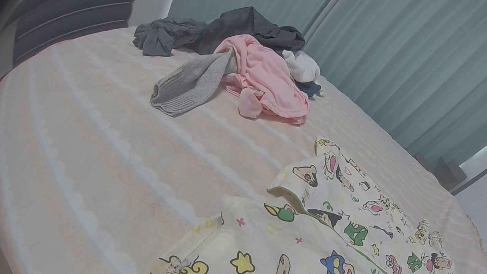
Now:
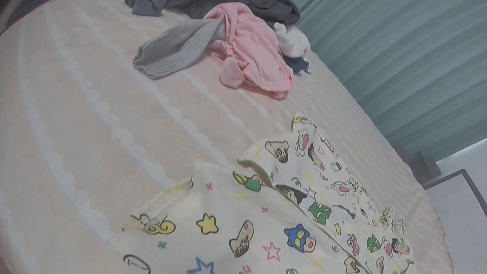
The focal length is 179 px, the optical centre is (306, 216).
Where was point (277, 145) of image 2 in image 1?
[304, 170]
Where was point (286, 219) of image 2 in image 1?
[321, 248]
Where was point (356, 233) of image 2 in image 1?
[395, 253]
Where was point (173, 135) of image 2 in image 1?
[198, 170]
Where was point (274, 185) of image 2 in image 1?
[307, 210]
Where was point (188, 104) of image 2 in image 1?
[210, 138]
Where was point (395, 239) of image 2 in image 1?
[435, 254]
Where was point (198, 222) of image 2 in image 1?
[232, 262]
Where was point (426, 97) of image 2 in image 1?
[438, 102]
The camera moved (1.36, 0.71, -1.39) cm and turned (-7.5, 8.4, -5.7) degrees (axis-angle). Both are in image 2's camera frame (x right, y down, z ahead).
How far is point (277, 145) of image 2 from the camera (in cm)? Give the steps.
Match in image 1: (304, 170)
Lens distortion: small
Without the rotation = (304, 170) rotated by (7.5, -8.4, 5.7) degrees = (283, 142)
Shift in x = 283 - 277 = 6 px, too small to triangulate
Estimated depth ≈ 26.4 cm
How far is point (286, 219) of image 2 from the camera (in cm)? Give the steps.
Match in image 1: (321, 248)
Lens distortion: small
Without the rotation = (321, 248) rotated by (7.5, -8.4, 5.7) degrees = (293, 224)
Shift in x = 293 - 286 = 7 px, too small to triangulate
Estimated depth ≈ 23.6 cm
